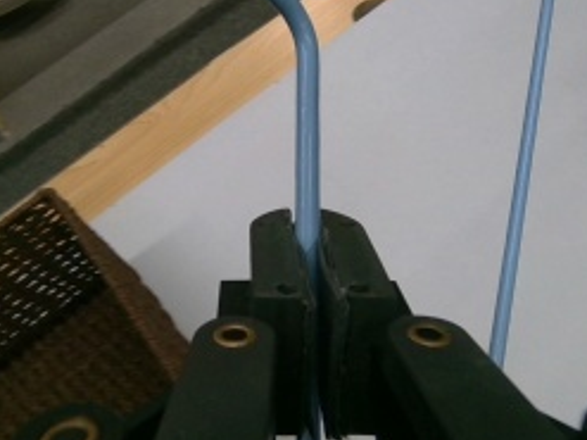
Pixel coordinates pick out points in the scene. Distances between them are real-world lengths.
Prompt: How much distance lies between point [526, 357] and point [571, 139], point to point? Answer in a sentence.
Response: They're about 183 mm apart.

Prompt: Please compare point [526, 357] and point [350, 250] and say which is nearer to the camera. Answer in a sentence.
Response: Point [350, 250] is in front.

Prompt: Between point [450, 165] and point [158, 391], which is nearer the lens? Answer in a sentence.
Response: Point [158, 391] is in front.

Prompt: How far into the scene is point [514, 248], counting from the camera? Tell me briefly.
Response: Approximately 380 mm.

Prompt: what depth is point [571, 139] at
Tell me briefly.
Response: 425 mm.

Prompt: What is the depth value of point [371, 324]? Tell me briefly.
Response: Around 79 mm.

